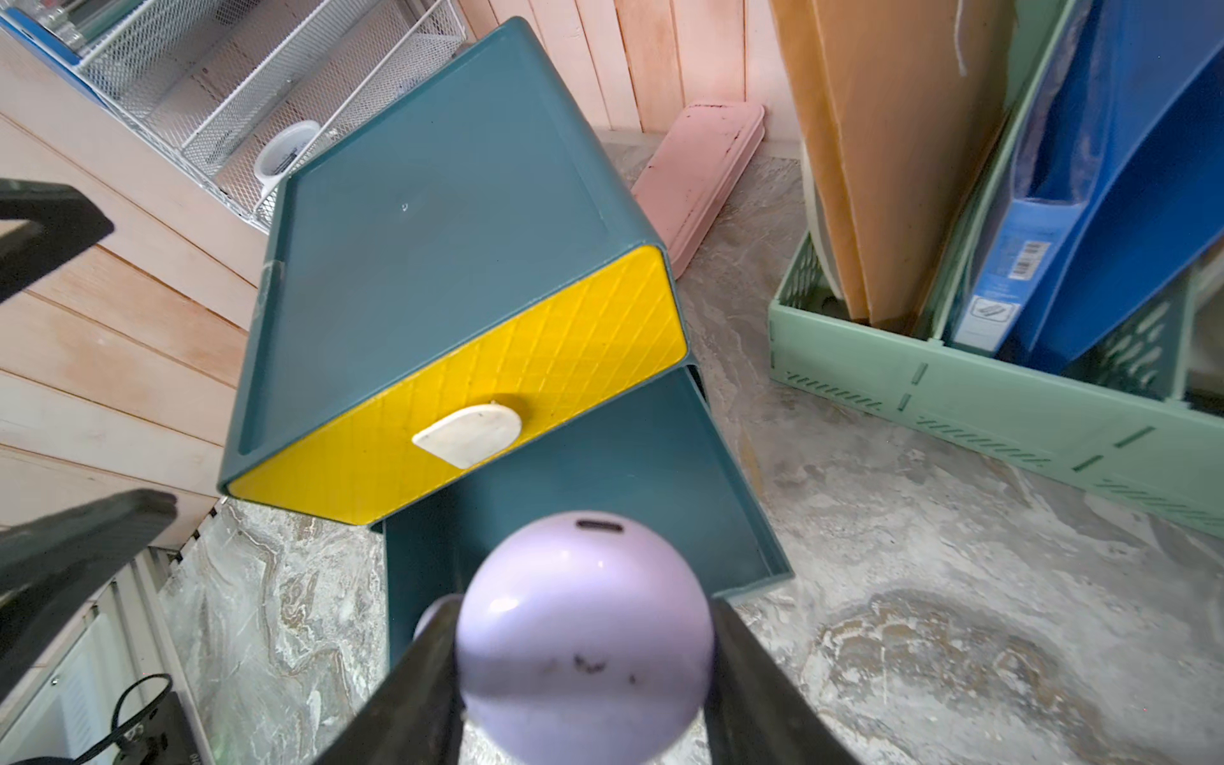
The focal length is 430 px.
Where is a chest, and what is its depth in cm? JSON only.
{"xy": [431, 218], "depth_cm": 20.0}
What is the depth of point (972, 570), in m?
0.24
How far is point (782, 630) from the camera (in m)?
0.26
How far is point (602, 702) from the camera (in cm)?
7.5
